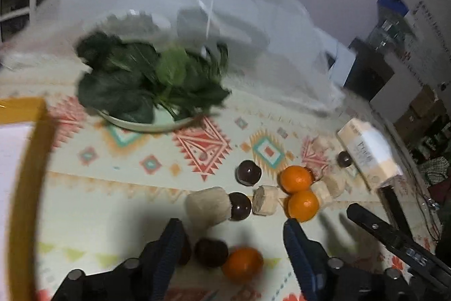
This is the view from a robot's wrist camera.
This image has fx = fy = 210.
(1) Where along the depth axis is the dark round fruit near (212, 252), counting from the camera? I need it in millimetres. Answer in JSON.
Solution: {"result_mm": 153}
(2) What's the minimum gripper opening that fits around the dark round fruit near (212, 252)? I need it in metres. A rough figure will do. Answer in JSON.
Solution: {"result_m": 0.03}
